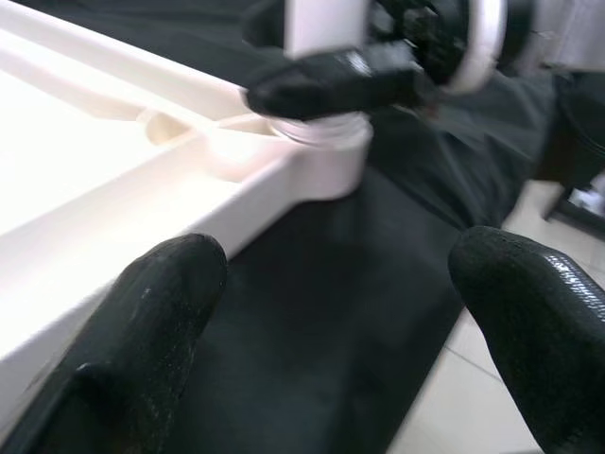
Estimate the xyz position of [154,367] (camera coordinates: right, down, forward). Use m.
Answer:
(-0.025, 0.023, 0.062)

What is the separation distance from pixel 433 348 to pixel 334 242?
0.063m

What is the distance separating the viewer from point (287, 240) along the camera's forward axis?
182 millimetres

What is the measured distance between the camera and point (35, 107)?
230mm

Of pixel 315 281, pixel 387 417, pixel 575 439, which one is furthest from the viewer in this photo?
pixel 315 281

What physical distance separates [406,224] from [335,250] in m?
0.043

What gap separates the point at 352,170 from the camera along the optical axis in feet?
0.663

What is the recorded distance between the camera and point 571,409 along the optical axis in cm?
6.1

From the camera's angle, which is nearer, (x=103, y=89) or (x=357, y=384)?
(x=357, y=384)

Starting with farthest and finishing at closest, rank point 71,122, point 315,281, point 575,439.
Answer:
1. point 71,122
2. point 315,281
3. point 575,439

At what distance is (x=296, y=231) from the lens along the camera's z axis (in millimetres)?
187

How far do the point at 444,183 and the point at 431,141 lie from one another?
4.3 cm

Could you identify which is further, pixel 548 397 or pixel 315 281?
pixel 315 281

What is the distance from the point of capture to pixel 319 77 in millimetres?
146

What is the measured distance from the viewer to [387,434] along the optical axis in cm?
12.3

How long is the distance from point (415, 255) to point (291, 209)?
0.066 metres

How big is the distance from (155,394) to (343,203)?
0.507 ft

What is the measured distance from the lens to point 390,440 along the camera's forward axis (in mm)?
121

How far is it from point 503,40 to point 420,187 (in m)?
0.083

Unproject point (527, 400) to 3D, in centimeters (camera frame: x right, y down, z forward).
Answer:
(4.1, 3.2, 7.0)

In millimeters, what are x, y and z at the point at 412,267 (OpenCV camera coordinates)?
(49, 19, 176)

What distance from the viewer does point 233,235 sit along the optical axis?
0.523ft

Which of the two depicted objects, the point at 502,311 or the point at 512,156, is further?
the point at 512,156
